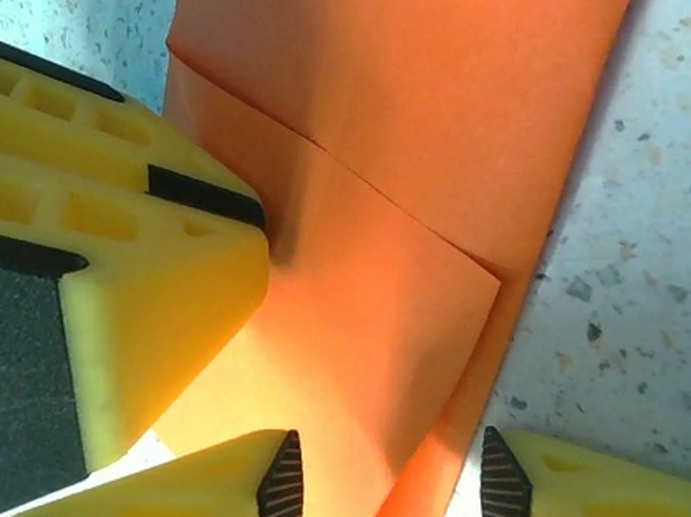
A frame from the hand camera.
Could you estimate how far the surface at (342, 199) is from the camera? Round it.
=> 11 cm
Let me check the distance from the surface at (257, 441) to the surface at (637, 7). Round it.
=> 7 cm
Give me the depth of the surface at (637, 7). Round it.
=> 7 cm
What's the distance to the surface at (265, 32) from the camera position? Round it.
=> 12 cm
